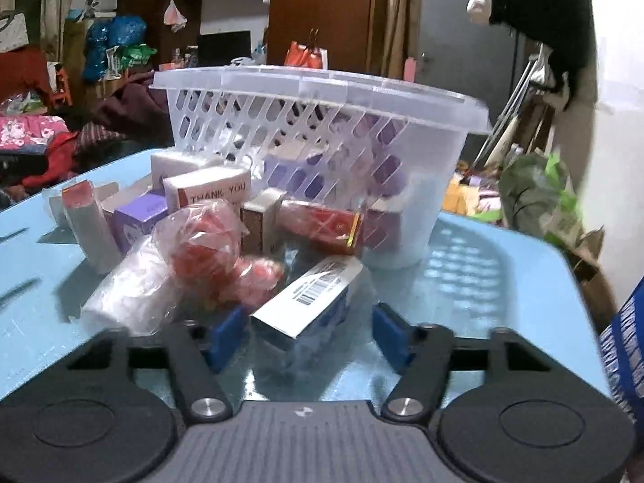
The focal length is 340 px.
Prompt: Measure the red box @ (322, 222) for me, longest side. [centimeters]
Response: 4.8 cm

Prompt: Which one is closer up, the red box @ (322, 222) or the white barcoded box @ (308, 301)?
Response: the white barcoded box

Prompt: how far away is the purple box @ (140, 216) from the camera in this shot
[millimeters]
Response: 191 mm

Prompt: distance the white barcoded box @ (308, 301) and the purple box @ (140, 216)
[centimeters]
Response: 11.9 cm

